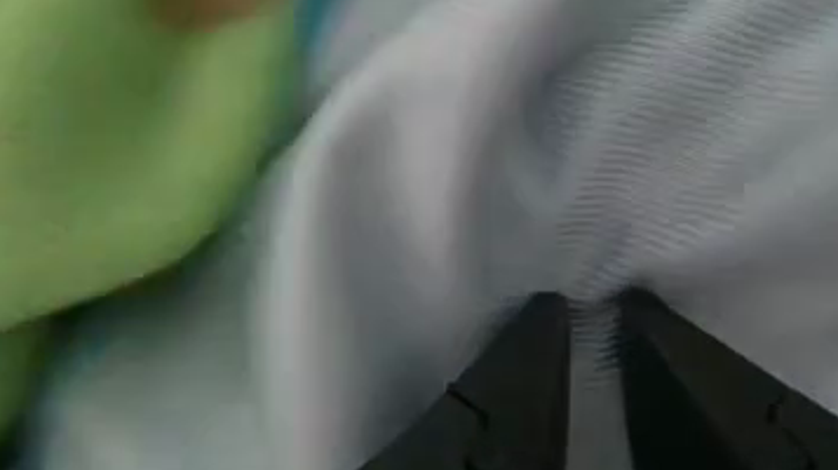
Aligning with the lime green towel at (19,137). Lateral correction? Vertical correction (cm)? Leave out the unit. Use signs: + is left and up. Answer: (7.3, 3.0)
